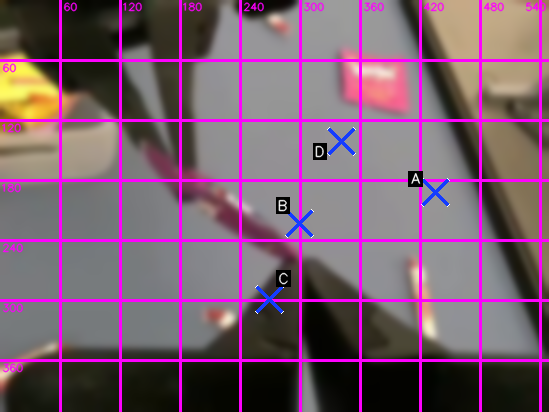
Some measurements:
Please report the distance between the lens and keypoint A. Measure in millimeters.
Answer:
412 millimetres
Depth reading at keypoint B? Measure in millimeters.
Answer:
342 millimetres
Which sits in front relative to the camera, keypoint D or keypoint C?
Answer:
Keypoint C
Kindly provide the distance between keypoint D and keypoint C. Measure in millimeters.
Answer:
337 millimetres
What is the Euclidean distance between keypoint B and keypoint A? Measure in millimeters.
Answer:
173 millimetres
